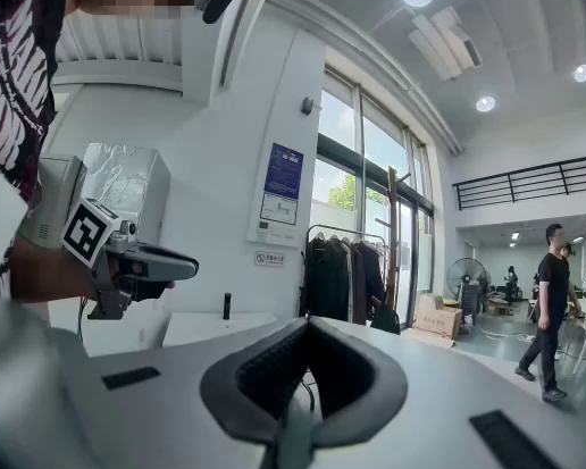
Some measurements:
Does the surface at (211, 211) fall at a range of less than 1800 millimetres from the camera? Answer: Yes
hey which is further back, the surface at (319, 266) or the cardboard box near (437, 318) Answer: I'd go with the cardboard box near (437, 318).
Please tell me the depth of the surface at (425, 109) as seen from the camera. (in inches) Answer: The depth is 107.0 inches.
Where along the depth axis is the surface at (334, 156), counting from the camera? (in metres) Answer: I'd estimate 1.988 metres.
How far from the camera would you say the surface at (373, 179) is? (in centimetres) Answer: Looks like 233.4 centimetres.
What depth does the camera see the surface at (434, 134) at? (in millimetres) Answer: The depth is 3312 millimetres.
